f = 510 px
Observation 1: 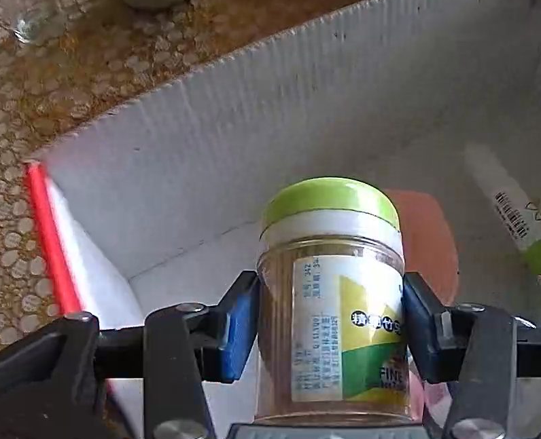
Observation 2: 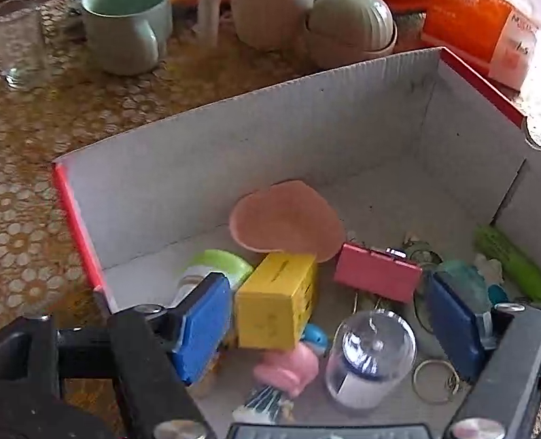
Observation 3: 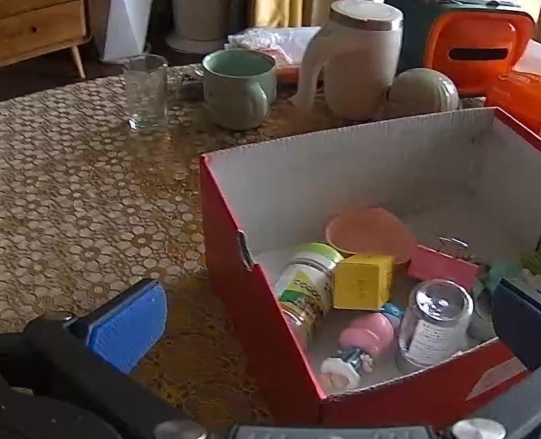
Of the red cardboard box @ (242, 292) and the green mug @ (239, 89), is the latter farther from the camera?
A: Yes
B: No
A
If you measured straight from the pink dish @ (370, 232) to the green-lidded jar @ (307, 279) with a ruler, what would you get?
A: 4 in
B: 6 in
A
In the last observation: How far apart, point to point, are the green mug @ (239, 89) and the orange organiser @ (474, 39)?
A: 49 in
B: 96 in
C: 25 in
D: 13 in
D
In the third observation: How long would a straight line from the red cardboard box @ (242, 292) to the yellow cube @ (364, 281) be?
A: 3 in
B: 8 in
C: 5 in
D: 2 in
A
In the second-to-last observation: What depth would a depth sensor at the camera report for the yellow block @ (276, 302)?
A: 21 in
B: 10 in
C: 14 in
B
